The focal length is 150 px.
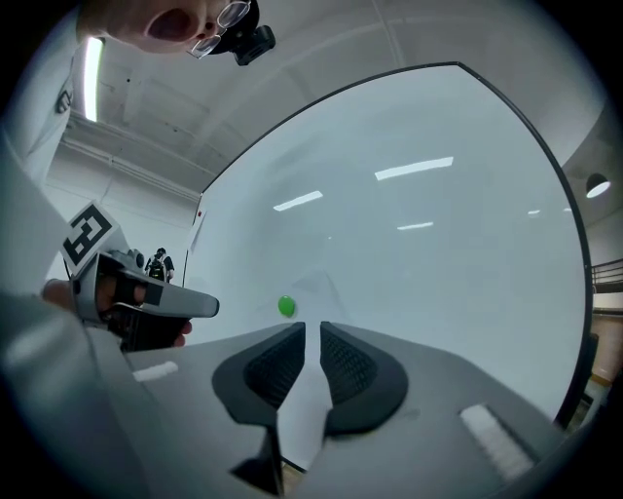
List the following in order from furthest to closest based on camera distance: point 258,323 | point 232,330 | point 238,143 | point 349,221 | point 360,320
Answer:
point 238,143, point 232,330, point 258,323, point 349,221, point 360,320

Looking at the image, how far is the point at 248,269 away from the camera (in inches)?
11.43

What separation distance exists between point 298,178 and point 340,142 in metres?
0.101

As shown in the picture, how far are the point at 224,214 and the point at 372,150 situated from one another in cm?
43.9

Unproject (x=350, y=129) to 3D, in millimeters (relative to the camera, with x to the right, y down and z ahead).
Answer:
(71, -216, 222)

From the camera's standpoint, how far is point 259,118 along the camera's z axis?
1902 millimetres

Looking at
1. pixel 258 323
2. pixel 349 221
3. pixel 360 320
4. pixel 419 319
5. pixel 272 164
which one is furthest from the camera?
pixel 272 164

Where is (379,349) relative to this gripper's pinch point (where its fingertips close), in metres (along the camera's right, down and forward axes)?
(0.040, -0.003, -0.047)

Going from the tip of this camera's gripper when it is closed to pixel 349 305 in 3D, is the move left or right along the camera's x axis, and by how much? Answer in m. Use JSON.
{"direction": "right", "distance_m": 0.053}

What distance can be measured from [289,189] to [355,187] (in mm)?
132

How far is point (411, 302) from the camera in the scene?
13.2 cm

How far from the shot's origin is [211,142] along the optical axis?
219.1 centimetres

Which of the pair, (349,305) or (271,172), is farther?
(271,172)

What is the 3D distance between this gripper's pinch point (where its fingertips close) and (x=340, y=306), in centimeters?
8.2

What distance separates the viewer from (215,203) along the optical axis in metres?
0.507

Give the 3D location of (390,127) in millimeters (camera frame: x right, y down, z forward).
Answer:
(126, -192, 180)

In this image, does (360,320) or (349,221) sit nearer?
(360,320)

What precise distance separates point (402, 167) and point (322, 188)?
0.399 ft

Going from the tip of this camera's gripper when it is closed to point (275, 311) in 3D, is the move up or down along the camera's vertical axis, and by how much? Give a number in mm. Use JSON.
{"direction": "down", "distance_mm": 53}

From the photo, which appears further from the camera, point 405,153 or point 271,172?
point 271,172

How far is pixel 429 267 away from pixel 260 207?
1.052ft

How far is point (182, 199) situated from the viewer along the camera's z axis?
255.8 cm

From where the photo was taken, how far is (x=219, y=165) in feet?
9.097

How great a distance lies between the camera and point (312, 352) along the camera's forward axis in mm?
178

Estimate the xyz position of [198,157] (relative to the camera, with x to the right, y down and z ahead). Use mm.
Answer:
(-2485, -1964, 2441)

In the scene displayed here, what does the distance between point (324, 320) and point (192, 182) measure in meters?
3.997

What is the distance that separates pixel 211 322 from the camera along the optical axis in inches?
13.87
